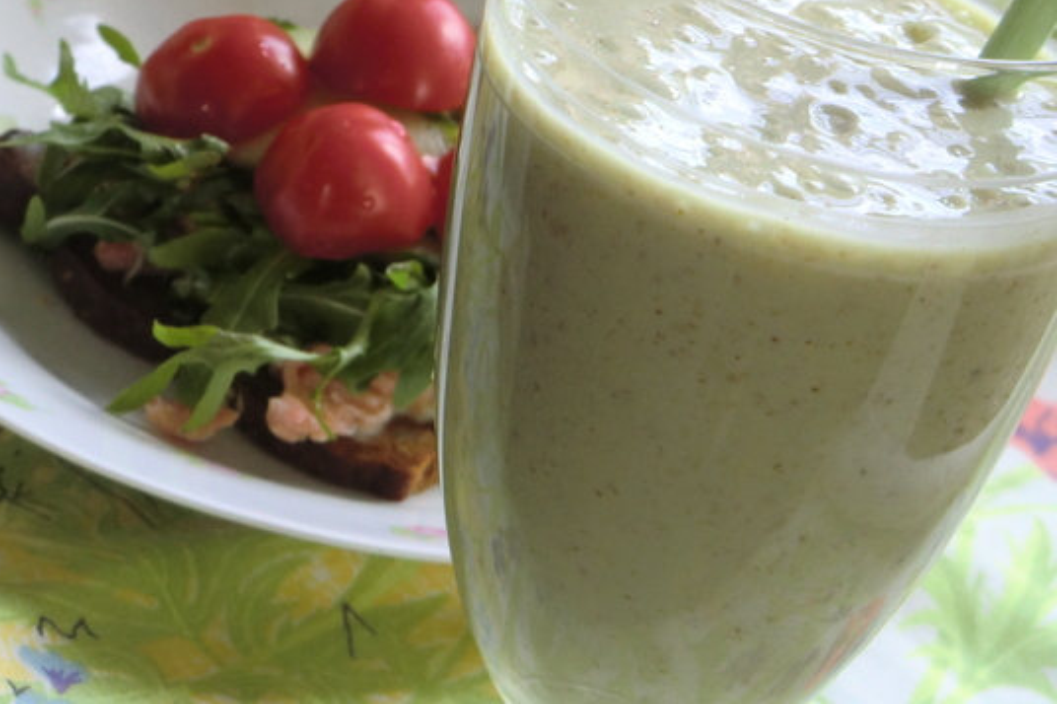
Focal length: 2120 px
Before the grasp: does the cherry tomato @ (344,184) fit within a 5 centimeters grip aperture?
yes
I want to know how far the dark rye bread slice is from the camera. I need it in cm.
37.1
